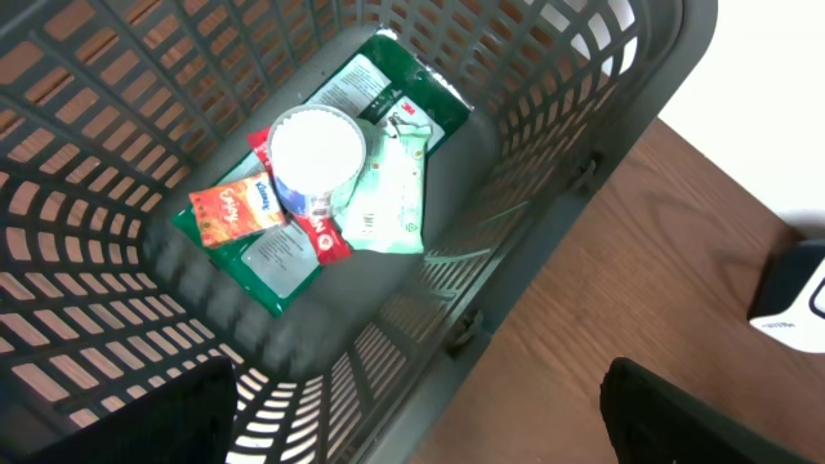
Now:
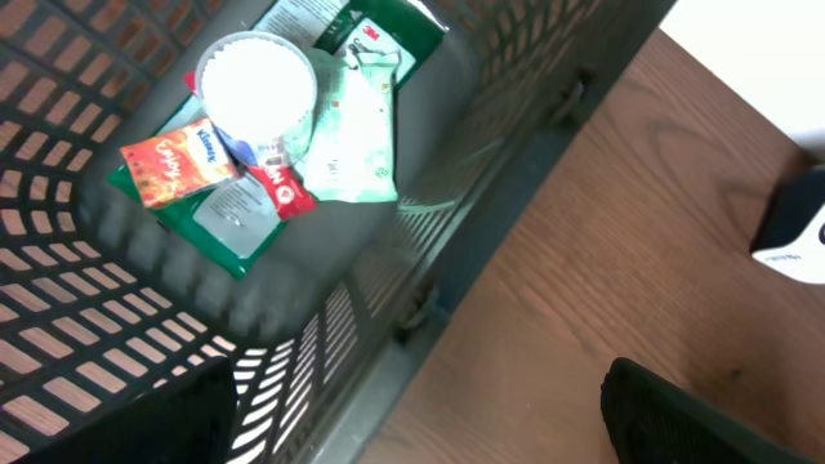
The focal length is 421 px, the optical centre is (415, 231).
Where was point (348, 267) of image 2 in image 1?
[377, 311]
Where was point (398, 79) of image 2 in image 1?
[429, 147]
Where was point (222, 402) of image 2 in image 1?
on the gripper
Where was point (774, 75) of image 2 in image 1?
[757, 160]
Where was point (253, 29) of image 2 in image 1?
[309, 100]
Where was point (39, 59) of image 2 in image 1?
[145, 120]
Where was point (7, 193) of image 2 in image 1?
[94, 227]
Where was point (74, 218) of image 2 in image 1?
[138, 252]
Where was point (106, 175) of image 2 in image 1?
[169, 217]
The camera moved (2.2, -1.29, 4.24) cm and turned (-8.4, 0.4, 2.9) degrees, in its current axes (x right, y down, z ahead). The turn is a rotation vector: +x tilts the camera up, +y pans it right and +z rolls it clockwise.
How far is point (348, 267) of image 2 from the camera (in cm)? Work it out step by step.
Match in image 1: (377, 311)
Lens distortion: small
Corrected for the turn = (377, 311) rotated by (8.4, -0.4, -2.9) degrees = (377, 250)
Parallax in x = 377 - 348 = 29 px
Pixels from centre = 377 - 415 = -38 px
Depth = (focal length * move right - pixels from centre * move ahead) / parallax = (421 * 2.2 - (-38) * 4.24) / 29 = (926.2 - (-161.12)) / 29 = 1087.32 / 29 = 37.5 cm
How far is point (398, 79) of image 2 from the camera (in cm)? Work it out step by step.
Match in image 1: (429, 147)
Lens distortion: small
Corrected for the turn = (429, 147) rotated by (8.4, -0.4, -2.9) degrees = (421, 80)
Parallax in x = 421 - 398 = 23 px
Pixels from centre = 421 - 415 = 6 px
Depth = (focal length * move right - pixels from centre * move ahead) / parallax = (421 * 2.2 - 6 * 4.24) / 23 = (926.2 - 25.44) / 23 = 900.76 / 23 = 39.2 cm
